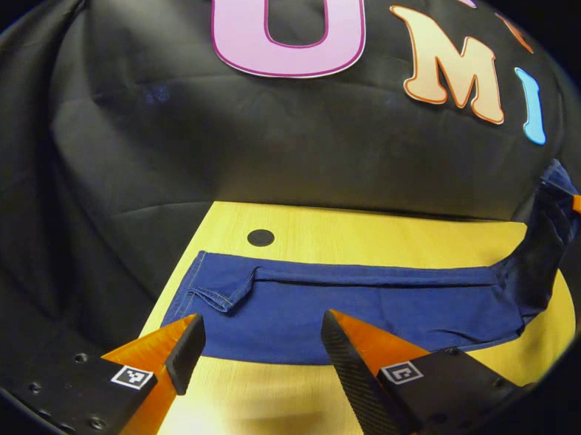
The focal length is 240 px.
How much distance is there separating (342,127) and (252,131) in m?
0.178

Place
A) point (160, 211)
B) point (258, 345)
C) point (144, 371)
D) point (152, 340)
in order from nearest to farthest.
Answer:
point (144, 371) < point (152, 340) < point (258, 345) < point (160, 211)

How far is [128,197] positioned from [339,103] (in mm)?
567

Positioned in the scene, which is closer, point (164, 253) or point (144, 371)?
point (144, 371)

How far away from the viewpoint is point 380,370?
0.238 feet

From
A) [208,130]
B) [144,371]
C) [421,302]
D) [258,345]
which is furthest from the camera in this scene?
[208,130]

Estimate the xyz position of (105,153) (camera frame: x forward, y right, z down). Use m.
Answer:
(0.439, -0.456, -0.189)

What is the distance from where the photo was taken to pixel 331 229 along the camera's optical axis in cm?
51.1

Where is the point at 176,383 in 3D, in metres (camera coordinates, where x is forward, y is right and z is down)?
(0.074, -0.050, 0.089)

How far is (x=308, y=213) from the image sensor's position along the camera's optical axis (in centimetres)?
55.7

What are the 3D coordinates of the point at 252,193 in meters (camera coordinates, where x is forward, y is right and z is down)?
(0.551, -0.090, -0.065)

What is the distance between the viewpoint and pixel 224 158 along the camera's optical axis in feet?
1.599

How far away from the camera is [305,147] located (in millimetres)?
461

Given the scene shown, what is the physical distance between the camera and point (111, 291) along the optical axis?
0.521 metres

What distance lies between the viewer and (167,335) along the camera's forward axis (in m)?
0.101

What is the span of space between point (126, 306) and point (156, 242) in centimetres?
27.2

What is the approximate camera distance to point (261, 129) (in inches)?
17.30

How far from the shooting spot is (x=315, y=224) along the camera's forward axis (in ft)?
1.718

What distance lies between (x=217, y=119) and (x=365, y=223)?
418 mm

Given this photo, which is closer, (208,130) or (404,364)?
(404,364)

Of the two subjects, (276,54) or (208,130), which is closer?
(276,54)

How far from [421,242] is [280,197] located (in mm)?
357

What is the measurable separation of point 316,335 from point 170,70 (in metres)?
0.607
